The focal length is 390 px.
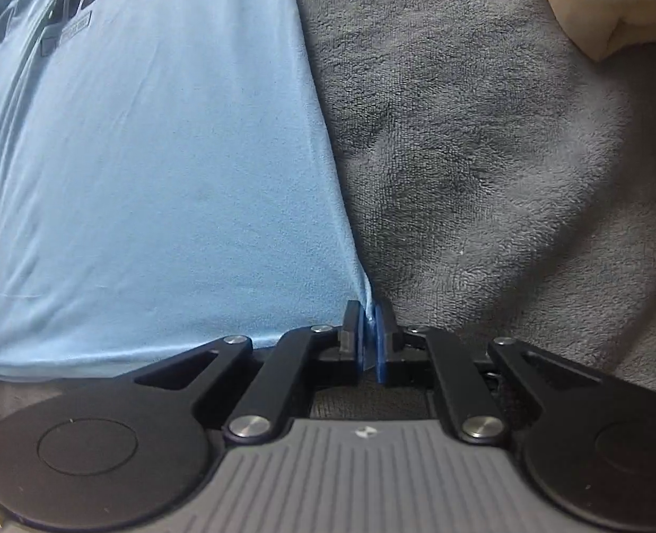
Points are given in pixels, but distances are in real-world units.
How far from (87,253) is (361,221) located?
0.195 m

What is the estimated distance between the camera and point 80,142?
25.2 centimetres

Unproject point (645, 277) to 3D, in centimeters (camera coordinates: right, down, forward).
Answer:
(14.0, 0.9, 13.6)

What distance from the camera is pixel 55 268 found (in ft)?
0.836

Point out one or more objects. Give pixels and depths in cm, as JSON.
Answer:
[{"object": "grey blanket", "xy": [518, 157], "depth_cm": 16.0}]

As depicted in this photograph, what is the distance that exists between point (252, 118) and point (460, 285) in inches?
5.36

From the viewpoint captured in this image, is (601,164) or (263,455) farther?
(601,164)

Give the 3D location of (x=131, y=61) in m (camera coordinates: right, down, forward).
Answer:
(-0.150, -0.146, 0.241)

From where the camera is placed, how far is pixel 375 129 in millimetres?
180

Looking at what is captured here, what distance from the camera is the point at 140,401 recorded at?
0.066 metres

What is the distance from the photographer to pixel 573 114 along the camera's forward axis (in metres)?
0.151

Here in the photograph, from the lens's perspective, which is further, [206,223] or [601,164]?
[206,223]

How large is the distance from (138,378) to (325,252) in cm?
11.5

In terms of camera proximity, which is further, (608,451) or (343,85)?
(343,85)

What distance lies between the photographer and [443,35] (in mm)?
172

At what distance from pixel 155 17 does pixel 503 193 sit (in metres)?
0.274

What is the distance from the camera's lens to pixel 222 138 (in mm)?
207

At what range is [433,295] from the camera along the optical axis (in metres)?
0.168
